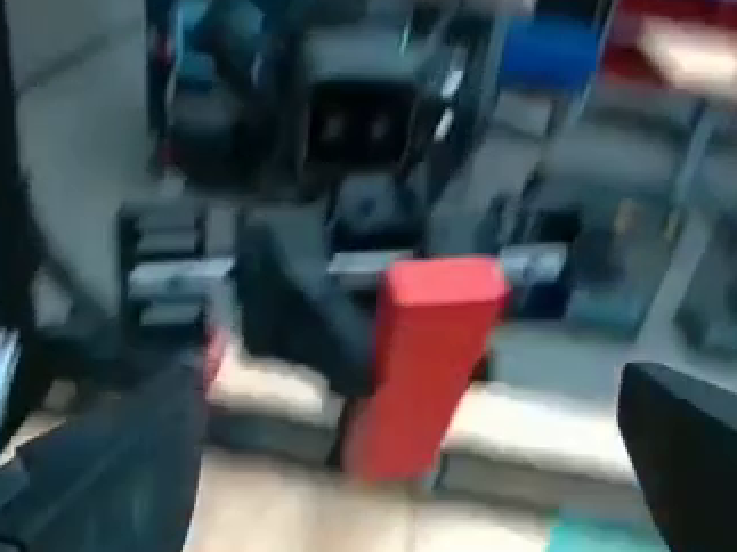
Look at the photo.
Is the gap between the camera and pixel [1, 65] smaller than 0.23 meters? No.
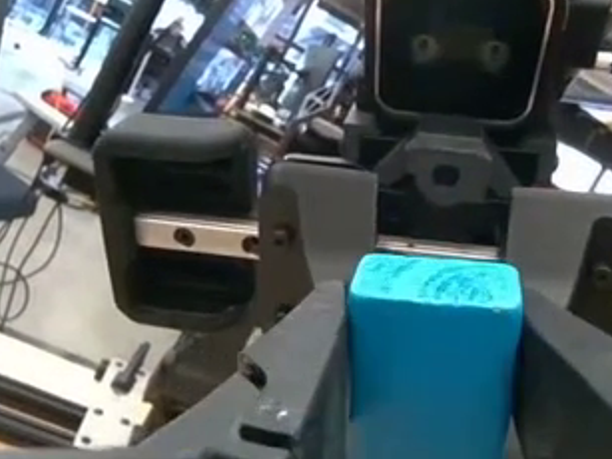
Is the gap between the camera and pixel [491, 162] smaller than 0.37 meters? Yes.
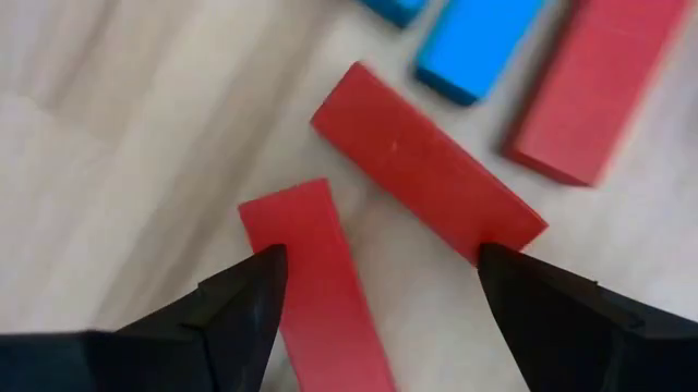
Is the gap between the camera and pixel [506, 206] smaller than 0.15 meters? Yes.
